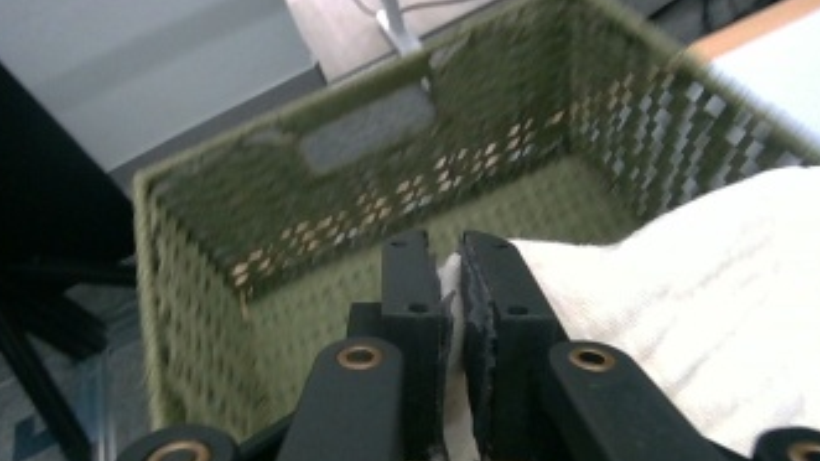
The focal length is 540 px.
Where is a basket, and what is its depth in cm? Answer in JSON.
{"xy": [553, 127], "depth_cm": 35.3}
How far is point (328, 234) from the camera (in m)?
0.357
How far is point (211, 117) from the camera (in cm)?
153.9
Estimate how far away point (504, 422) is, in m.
0.085
